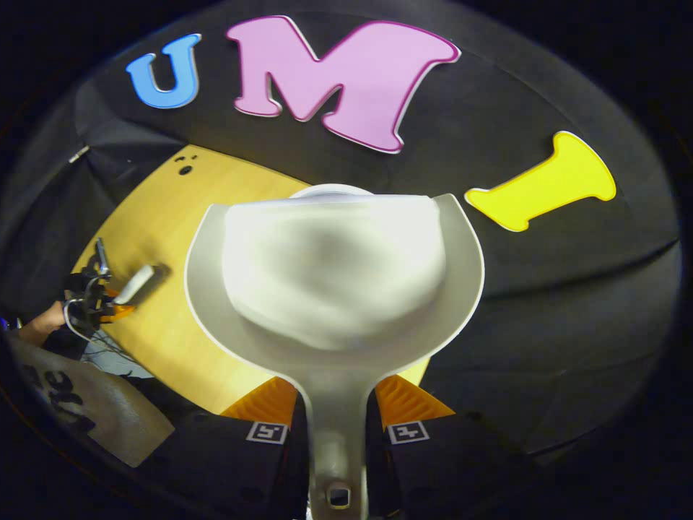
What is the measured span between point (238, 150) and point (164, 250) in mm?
415

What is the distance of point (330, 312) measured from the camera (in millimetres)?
161

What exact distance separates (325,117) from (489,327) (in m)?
0.821

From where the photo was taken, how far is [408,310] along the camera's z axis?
15.7 centimetres

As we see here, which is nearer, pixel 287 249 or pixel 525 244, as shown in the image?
pixel 287 249

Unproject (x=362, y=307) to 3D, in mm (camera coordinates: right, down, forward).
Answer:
(12, 38, 162)

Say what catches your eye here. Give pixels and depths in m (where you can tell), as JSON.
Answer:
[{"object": "emptied dustpan", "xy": [336, 282], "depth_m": 0.168}, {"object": "garbage bin", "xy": [330, 191]}]

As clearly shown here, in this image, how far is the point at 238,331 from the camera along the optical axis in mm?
136

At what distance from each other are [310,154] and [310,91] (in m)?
0.213

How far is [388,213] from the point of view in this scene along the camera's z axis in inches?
6.93

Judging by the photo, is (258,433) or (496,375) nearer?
(258,433)

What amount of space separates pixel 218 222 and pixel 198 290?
0.232 ft

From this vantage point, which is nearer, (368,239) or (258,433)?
(258,433)

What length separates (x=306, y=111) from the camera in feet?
1.139

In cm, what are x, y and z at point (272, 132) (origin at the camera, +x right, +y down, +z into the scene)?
(-17.0, -34.3, 44.8)

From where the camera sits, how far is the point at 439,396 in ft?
2.185

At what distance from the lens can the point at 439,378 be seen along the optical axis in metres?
0.710

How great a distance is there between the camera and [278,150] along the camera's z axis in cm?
52.5
